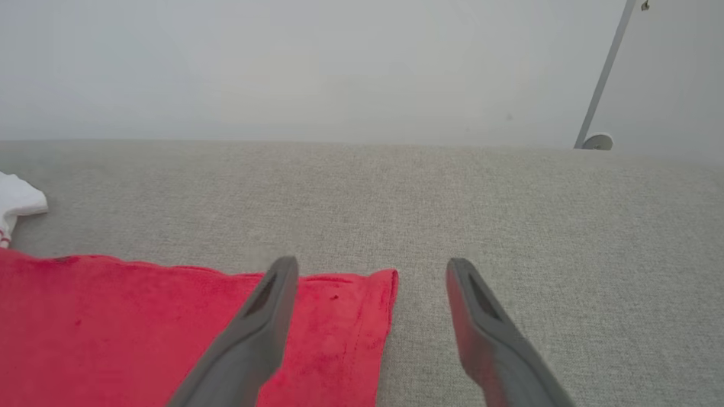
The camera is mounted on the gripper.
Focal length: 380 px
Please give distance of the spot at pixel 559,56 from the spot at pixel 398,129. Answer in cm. 22.6 centimetres
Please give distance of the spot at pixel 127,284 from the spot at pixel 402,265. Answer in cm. 16.7 centimetres
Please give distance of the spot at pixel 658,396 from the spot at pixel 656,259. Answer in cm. 9.6 centimetres
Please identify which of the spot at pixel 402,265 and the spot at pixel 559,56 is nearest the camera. The spot at pixel 402,265
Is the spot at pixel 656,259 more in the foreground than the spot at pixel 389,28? Yes
